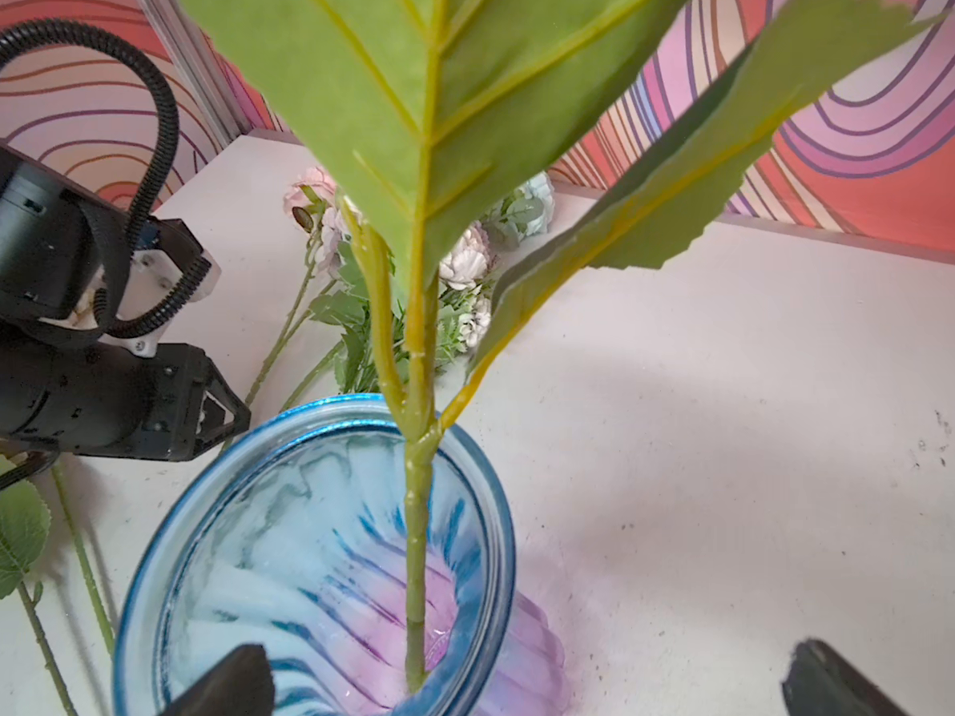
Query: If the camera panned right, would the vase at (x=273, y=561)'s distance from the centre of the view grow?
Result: Yes.
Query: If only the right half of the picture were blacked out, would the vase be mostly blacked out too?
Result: No.
